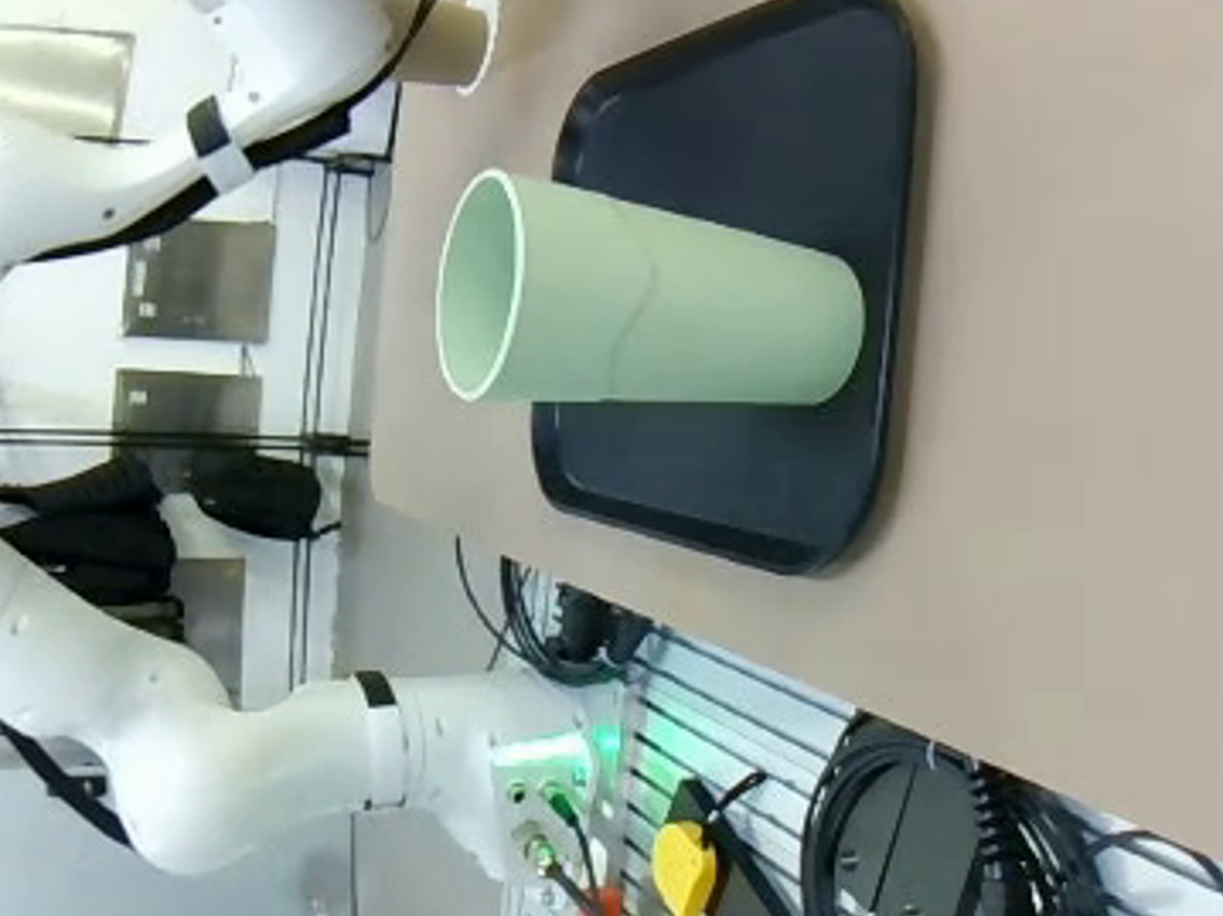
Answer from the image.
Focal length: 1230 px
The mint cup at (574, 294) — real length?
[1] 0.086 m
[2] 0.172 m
[2] 0.172 m
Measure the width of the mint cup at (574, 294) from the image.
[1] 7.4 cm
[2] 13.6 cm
[1] 7.4 cm
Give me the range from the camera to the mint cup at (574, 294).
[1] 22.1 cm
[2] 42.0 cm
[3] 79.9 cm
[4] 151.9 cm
[2] 42.0 cm
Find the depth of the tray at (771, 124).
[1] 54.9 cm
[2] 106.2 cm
[1] 54.9 cm
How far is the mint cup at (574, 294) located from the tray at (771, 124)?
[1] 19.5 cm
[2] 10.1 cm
[1] 19.5 cm
